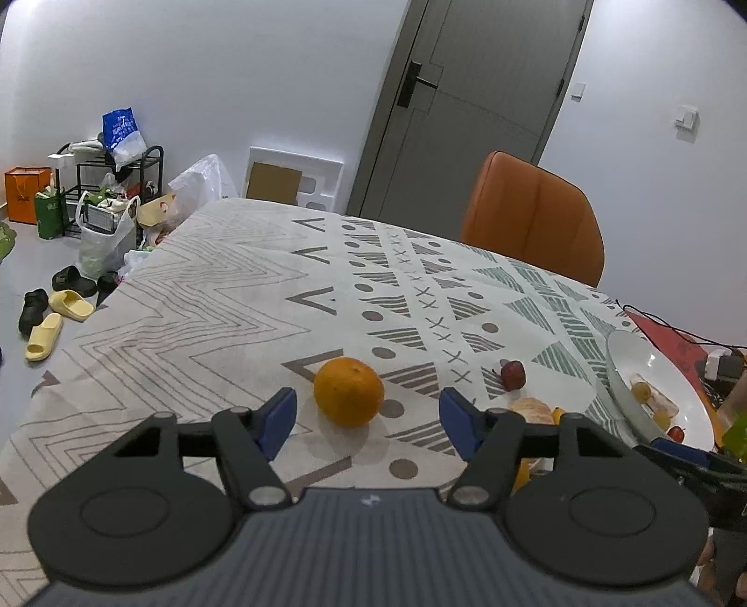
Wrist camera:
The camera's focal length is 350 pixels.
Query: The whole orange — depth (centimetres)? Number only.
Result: 19.3
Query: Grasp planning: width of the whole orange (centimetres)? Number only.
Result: 4.4
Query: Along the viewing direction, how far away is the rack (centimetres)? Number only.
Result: 126.8
